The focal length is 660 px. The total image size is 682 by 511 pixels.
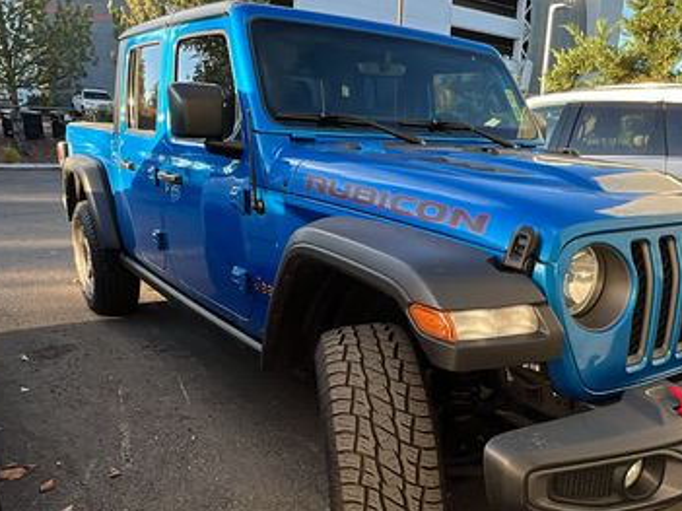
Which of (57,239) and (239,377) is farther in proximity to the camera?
(57,239)

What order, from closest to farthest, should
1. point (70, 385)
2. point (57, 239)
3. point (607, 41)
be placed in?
point (70, 385), point (57, 239), point (607, 41)

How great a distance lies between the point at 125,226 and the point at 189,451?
1.89 metres

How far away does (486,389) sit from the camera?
2.07 meters

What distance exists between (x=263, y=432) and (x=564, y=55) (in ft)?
46.0

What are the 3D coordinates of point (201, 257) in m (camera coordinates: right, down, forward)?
(-0.66, 0.02, 3.35)

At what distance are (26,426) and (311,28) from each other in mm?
2296

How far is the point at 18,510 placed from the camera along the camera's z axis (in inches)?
104

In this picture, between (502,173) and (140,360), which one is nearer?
(502,173)

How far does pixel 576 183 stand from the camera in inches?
82.4

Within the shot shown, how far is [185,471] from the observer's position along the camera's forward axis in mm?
2905

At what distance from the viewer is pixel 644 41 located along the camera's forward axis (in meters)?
14.1

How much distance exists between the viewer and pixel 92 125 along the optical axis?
5229 mm

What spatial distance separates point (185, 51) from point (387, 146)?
1320 millimetres

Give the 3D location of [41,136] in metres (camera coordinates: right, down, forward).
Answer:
(-8.57, -3.35, 21.41)

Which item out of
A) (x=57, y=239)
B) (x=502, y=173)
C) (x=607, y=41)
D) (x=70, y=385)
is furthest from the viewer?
(x=607, y=41)

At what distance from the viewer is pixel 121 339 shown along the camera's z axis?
4.65 metres

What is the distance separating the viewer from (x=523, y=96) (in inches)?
142

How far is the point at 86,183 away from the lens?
4.77 metres

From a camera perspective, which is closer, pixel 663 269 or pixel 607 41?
pixel 663 269

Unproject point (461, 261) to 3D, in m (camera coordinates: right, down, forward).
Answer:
(0.32, 0.02, 1.75)

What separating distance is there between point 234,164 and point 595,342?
5.86ft

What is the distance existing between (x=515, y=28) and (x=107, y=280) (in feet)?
127
